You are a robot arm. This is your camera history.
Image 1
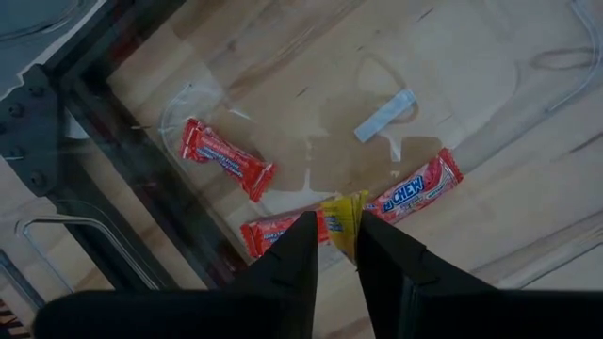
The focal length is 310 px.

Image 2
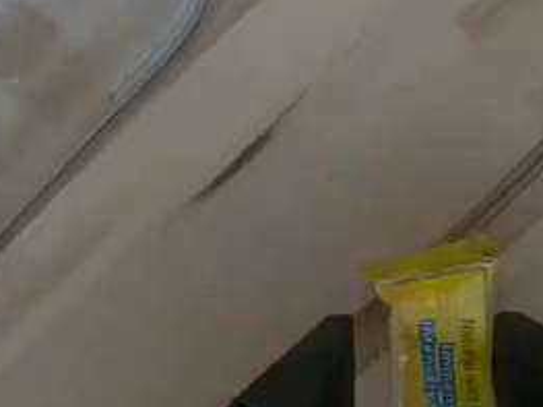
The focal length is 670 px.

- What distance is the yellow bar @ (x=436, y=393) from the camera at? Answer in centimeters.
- Roughly 11.0 cm.
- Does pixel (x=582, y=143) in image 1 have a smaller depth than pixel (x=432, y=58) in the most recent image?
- No.
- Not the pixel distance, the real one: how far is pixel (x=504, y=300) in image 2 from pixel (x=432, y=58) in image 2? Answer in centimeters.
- Roughly 4.8 cm.
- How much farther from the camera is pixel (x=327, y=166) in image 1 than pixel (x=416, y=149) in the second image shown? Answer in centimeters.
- 5.8 cm.
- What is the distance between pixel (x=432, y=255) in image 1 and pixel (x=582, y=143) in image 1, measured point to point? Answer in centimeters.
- Roughly 15.6 cm.
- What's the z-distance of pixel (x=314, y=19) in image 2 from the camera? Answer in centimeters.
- Roughly 13.5 cm.
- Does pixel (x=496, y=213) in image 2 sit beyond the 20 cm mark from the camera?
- No.
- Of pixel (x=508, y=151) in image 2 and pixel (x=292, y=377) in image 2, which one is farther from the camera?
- Pixel (x=508, y=151) in image 2.
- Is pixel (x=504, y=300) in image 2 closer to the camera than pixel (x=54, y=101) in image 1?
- Yes.
